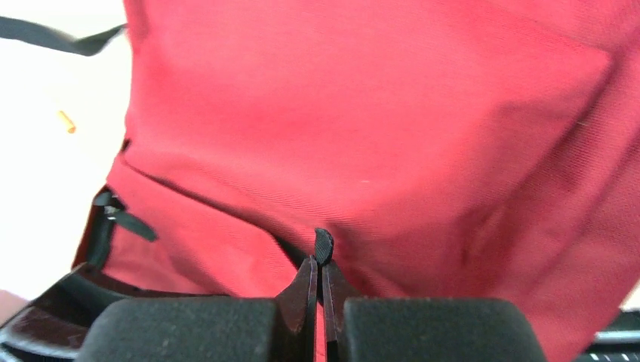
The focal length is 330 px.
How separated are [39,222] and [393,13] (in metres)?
0.590

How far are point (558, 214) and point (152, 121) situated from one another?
18.6 centimetres

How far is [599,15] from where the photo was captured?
10.3 cm

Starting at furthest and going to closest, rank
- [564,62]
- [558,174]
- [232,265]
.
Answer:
1. [232,265]
2. [558,174]
3. [564,62]

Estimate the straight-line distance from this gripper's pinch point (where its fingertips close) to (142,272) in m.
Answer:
0.213

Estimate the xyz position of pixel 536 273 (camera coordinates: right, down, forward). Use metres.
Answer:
(0.085, 0.036, 0.131)

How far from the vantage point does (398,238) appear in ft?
0.398

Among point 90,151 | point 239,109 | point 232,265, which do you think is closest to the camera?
point 239,109

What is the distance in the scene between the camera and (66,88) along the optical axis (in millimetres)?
376

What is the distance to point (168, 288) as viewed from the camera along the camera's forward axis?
26.7 cm

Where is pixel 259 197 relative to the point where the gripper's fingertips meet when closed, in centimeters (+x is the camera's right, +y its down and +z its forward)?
(-2.6, -3.1, -0.6)

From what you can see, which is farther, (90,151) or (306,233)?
(90,151)

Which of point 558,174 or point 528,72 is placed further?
point 558,174

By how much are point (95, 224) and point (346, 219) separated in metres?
0.267

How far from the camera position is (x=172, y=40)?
0.538 feet

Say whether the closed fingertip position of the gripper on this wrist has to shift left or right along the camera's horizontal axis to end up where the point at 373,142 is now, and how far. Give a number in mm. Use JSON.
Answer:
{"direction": "right", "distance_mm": 20}

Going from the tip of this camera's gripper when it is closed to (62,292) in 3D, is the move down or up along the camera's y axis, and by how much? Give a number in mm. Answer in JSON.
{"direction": "down", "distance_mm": 30}

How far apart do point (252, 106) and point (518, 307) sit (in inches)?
5.45

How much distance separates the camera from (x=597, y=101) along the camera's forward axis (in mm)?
109

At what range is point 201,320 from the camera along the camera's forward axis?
0.032 m

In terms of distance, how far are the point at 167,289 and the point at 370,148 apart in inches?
9.09

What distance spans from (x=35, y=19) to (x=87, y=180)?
19.0cm

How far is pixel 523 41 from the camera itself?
0.101 m

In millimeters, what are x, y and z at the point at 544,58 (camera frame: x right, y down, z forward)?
(68, -39, 100)

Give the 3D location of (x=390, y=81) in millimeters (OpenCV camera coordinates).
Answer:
(23, -37, 116)

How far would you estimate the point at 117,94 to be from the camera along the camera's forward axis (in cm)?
33.7

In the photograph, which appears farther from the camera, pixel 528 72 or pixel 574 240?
pixel 574 240
